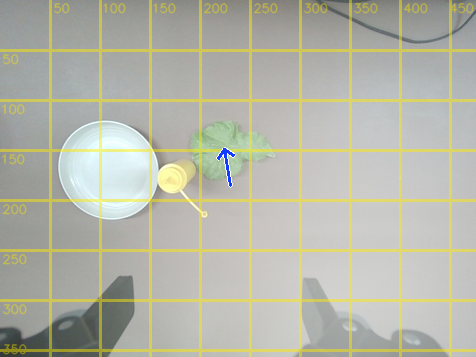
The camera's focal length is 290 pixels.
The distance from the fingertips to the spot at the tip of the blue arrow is 43.6 cm.
